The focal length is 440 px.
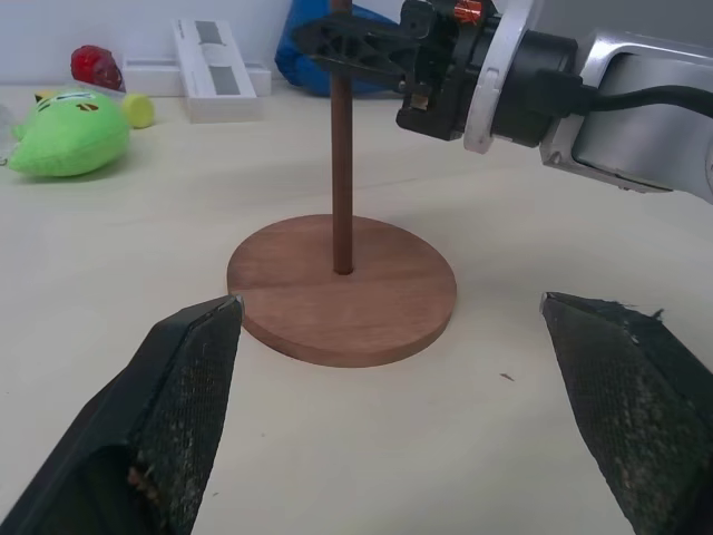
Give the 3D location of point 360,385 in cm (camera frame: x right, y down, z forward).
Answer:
(0.2, 5.6, 21.2)

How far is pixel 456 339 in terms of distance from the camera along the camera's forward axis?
0.245 meters

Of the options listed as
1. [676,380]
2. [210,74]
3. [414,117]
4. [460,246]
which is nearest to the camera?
[676,380]

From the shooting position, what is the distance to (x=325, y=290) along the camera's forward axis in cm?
25.3

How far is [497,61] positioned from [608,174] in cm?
6.7

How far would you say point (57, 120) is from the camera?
0.331 m

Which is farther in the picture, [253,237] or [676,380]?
[253,237]

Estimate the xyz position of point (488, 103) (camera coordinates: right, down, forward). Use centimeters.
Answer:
(5.5, -7.0, 18.3)

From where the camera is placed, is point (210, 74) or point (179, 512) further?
point (210, 74)

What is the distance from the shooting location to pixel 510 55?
175mm

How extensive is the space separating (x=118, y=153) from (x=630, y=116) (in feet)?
1.203

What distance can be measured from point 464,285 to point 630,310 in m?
0.211

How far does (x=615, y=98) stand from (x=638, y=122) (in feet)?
0.052

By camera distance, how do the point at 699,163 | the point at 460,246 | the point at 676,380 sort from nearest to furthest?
the point at 676,380
the point at 699,163
the point at 460,246

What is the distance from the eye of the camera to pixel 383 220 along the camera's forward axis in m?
0.348

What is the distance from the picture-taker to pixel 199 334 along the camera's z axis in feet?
0.249

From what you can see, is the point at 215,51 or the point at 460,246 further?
the point at 215,51

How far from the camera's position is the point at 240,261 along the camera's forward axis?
268 mm

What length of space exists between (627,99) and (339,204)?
0.143 meters

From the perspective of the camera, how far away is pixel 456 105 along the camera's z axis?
193mm

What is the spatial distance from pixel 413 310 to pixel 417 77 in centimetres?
12.2

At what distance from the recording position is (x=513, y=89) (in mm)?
183

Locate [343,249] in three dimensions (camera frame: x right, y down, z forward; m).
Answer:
(-0.008, -0.012, 0.262)
